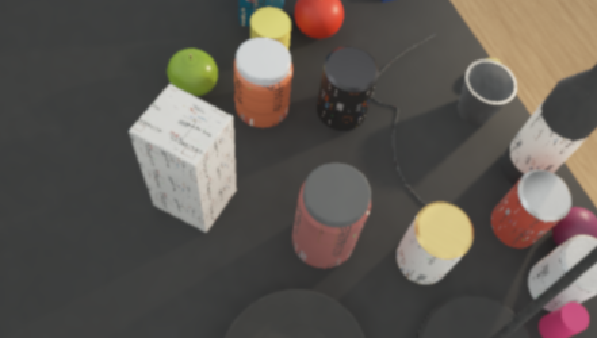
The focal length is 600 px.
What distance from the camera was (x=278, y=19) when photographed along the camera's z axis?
897mm

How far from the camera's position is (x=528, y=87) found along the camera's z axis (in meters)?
1.88

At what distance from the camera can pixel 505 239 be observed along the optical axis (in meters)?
0.81

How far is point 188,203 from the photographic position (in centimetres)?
74.3

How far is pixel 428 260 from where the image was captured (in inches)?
27.96

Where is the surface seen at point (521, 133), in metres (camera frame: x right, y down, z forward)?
(0.313, -0.051, 0.809)

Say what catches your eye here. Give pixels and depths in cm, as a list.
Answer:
- jar (330, 214): 66.1 cm
- box (186, 156): 64.1 cm
- cylinder (563, 322): 70.4 cm

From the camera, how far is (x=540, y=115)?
0.75m

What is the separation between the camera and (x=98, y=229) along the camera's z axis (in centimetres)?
79.8

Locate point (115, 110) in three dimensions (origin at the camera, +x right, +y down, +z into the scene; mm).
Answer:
(-242, -80, 876)

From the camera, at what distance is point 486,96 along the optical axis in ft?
3.02
